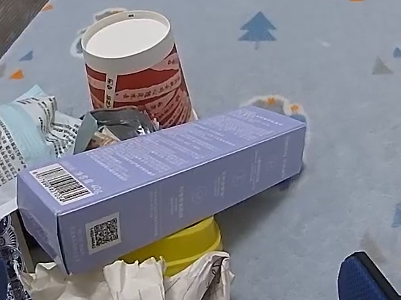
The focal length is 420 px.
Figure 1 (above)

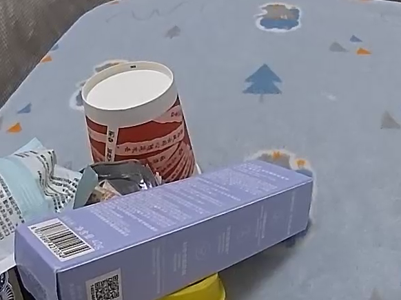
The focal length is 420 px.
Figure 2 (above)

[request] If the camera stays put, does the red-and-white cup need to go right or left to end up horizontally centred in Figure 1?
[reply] right
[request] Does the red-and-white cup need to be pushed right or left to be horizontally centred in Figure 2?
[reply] right
